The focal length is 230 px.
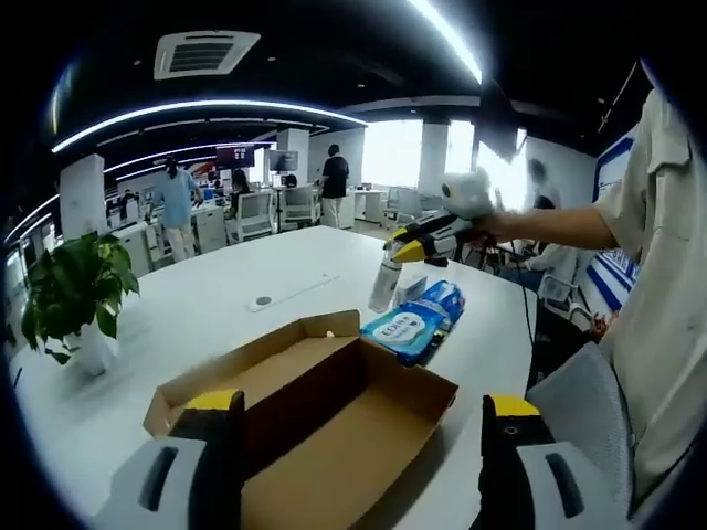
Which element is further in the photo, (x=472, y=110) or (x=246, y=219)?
(x=472, y=110)

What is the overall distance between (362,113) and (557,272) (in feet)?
16.154

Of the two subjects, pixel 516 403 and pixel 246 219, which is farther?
pixel 246 219

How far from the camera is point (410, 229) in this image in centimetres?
36.3

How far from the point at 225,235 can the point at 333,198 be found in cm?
167.9

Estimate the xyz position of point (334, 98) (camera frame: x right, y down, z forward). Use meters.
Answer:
(-0.603, -3.783, 3.485)

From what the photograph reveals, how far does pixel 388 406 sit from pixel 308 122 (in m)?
6.008

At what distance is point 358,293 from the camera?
61.7 centimetres

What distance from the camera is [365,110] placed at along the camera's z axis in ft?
12.622

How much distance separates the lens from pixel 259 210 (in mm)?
2428

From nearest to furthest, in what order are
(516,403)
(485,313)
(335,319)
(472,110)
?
1. (516,403)
2. (335,319)
3. (485,313)
4. (472,110)

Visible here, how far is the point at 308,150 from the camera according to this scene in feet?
18.293

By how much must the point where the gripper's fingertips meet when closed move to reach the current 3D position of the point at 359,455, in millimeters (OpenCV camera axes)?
(-3, 158, 112)

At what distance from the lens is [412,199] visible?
3.623 m

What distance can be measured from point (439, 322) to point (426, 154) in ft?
15.085

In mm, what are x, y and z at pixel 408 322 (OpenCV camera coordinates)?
(83, 66, 434)

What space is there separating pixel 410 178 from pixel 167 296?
15.436 feet

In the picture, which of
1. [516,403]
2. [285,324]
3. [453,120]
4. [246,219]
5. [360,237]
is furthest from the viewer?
[453,120]

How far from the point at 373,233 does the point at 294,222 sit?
147.1cm

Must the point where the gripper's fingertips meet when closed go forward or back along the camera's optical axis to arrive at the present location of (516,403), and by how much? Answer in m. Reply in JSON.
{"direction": "back", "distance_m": 0.039}

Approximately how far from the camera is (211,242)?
249.8 centimetres

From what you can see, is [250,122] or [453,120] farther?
[250,122]

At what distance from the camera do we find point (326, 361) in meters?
0.279

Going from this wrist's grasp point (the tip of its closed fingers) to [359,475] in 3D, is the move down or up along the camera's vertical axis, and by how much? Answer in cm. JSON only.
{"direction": "down", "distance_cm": 17.1}

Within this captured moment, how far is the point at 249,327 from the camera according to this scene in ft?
1.494

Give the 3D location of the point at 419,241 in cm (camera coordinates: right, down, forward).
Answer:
(7.9, -6.7, 32.4)

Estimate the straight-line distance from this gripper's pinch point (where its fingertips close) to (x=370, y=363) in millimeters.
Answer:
206
